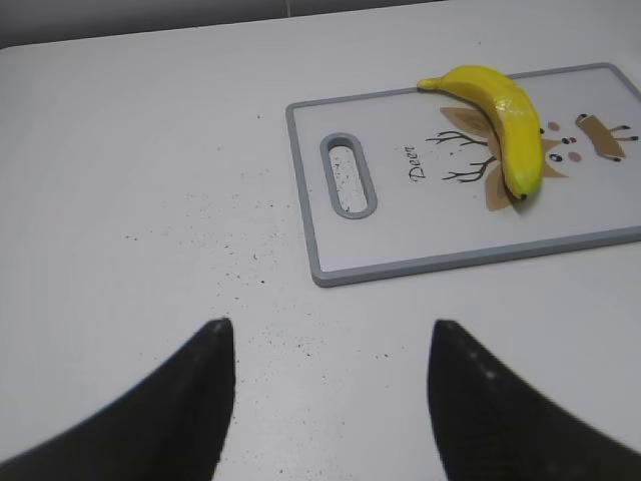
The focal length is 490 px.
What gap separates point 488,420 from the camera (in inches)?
3.25

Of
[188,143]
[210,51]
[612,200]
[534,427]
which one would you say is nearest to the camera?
[534,427]

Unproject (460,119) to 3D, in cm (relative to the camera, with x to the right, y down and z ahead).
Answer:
(14.0, -10.9, 50.6)

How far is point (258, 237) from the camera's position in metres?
0.43

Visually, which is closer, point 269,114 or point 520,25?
point 269,114

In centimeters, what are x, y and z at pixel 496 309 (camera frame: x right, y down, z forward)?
(13.2, 6.3, 37.8)

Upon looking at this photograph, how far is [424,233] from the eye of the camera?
16.51 inches

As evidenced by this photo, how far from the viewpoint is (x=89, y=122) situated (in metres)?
0.53

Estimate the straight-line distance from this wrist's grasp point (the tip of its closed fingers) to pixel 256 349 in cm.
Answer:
25.7

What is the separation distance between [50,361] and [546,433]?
381 millimetres

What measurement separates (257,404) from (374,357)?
0.09m

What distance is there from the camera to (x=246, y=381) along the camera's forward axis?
351 mm

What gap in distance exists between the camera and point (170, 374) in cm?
9.0

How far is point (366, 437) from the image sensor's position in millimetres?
324

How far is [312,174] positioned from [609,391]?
292 mm

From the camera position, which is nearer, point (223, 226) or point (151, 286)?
point (151, 286)

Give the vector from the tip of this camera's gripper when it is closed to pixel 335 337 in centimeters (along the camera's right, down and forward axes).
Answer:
(0.6, 5.1, 24.9)

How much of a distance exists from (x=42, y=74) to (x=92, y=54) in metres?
0.06

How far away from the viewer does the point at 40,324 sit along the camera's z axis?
0.39m

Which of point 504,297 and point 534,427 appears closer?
point 534,427

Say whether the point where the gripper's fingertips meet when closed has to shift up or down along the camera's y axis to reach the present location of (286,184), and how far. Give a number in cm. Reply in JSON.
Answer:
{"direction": "up", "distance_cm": 7.2}

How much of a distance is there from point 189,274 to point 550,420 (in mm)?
363

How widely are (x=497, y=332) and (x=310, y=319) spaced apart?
0.14m

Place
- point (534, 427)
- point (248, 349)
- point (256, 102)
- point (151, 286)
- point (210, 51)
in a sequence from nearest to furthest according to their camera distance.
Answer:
point (534, 427) < point (248, 349) < point (151, 286) < point (256, 102) < point (210, 51)

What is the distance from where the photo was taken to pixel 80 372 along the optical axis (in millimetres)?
360

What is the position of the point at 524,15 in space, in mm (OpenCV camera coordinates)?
(253, -265, 625)

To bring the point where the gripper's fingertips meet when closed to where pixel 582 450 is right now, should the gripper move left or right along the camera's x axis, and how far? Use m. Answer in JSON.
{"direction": "right", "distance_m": 0.033}
